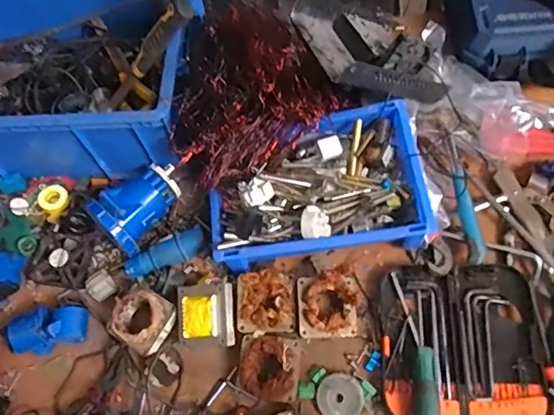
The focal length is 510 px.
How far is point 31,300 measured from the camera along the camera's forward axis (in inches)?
31.35

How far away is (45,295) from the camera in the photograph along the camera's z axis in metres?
0.793

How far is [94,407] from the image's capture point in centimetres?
69.7

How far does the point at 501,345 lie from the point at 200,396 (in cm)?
42.0

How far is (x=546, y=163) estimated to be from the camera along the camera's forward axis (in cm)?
79.1

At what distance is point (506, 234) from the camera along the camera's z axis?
0.765 m

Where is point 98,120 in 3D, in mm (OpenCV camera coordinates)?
(-248, -120, 702)

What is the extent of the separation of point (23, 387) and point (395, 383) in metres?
0.533

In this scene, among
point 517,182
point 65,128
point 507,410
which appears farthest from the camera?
point 517,182

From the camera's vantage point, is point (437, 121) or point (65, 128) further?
point (437, 121)

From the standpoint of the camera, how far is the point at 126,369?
0.734m

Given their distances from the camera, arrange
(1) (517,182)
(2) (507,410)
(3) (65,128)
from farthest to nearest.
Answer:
(1) (517,182)
(3) (65,128)
(2) (507,410)

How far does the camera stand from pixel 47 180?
856 millimetres

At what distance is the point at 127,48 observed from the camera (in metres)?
0.917

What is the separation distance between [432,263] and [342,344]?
0.581 ft

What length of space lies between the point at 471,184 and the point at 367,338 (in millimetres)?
294

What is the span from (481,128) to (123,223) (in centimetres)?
58.6

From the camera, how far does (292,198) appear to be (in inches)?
29.21

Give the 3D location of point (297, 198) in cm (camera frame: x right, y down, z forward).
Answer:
(3.0, -1.4, 74.2)

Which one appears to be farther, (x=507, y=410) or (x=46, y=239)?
(x=46, y=239)

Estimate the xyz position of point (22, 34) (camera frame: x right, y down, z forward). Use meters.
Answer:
(-0.495, -0.336, 0.985)

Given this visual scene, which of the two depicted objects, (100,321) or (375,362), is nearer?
(375,362)

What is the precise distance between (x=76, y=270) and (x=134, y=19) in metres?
0.456
